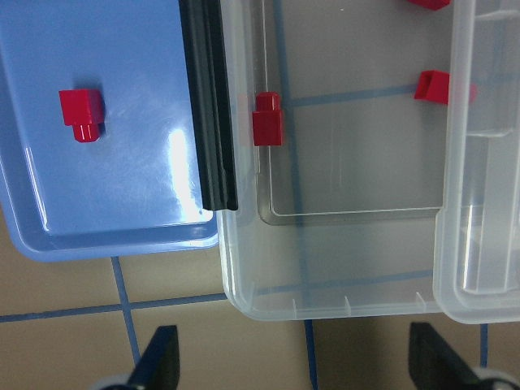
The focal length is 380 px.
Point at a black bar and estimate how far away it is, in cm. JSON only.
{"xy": [201, 16], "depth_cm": 24.3}
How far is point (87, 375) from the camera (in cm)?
52.8
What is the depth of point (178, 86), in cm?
43.1
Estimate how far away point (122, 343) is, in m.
0.515
